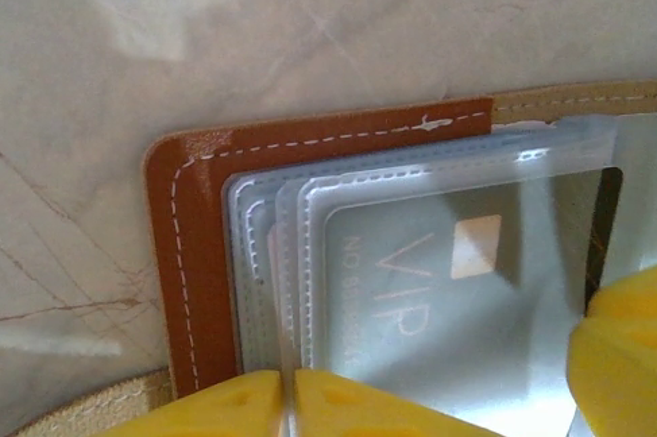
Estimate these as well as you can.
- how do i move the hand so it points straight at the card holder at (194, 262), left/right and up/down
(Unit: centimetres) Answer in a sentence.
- The move is 1.4 centimeters left and 2.8 centimeters up.
